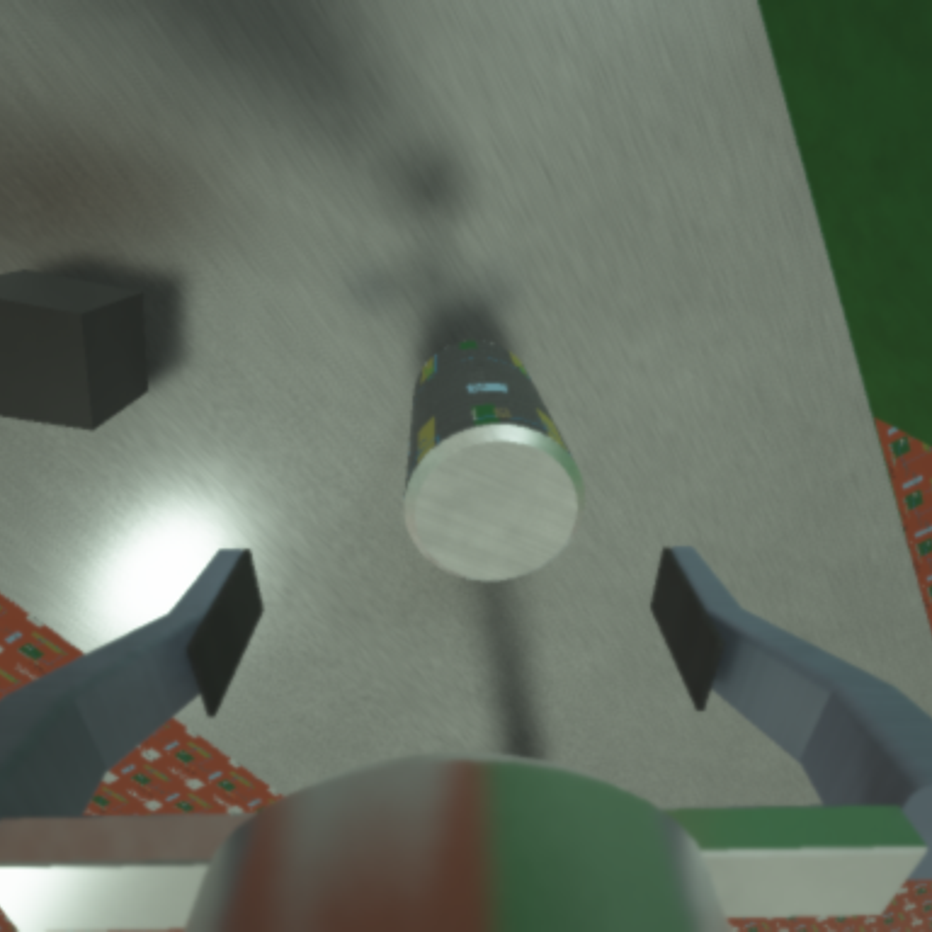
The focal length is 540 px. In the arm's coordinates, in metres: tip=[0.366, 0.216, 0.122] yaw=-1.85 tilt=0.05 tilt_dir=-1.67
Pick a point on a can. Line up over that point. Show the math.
Can: pixel (486, 467)
Spot straight below the gripper: (450, 457)
Offset right in the image ≈ 0.013 m
Offset up in the image ≈ -0.004 m
Image right, in the arm's axes = (cos(yaw), sin(yaw)) = (cos(-1.85), sin(-1.85)) = (-0.276, -0.961)
Image up, in the arm's axes = (-sin(yaw), cos(yaw)) = (0.961, -0.276)
Move = offset right * image right + offset up * image up = 0.013 * (-0.276, -0.961) + (-0.004) * (0.961, -0.276) = (-0.007, -0.011) m
Target = tip + move = (0.366, 0.216) + (-0.007, -0.011) = (0.359, 0.205) m
Length of the move = sqrt((-0.007)^2 + (-0.011)^2) = 0.013 m
Already lined up (within 0.02 m)? 0.013 < 0.02, so yes
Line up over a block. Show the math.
Block: pixel (44, 348)
Spot straight below the gripper: (450, 457)
Offset right in the image ≈ -0.165 m
Offset up in the image ≈ 0.020 m
Image right, in the arm's axes = (cos(yaw), sin(yaw)) = (cos(-1.85), sin(-1.85)) = (-0.276, -0.961)
Image up, in the arm's axes = (-sin(yaw), cos(yaw)) = (0.961, -0.276)
Move = offset right * image right + offset up * image up = -0.165 * (-0.276, -0.961) + 0.020 * (0.961, -0.276) = (0.065, 0.153) m
Target = tip + move = (0.366, 0.216) + (0.065, 0.153) = (0.431, 0.369) m
Length of the move = sqrt(0.065^2 + 0.153^2) = 0.166 m
Already lined up (within 0.02 m)? 0.166 >= 0.02, so no
